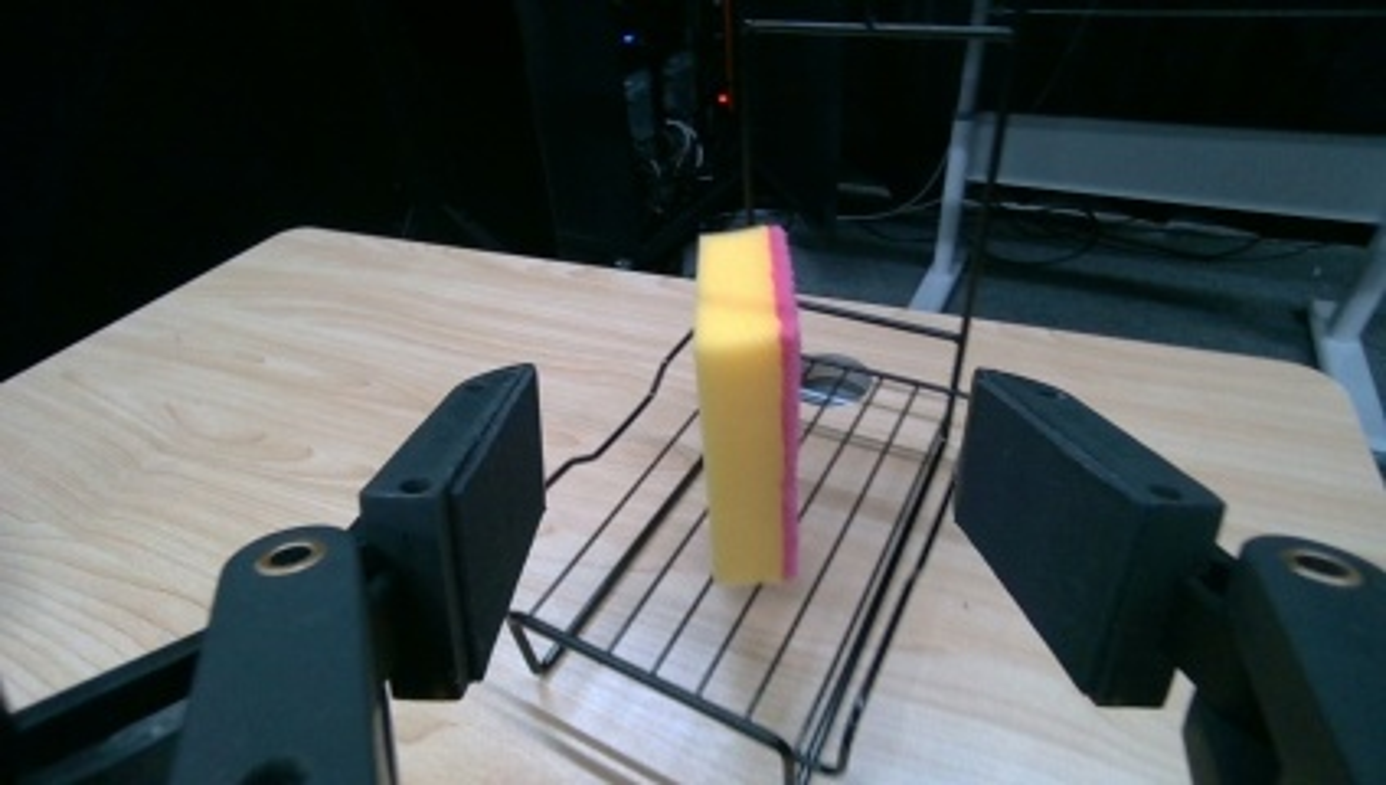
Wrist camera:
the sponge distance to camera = 20.5cm
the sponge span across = 2.8cm
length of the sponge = 12.4cm
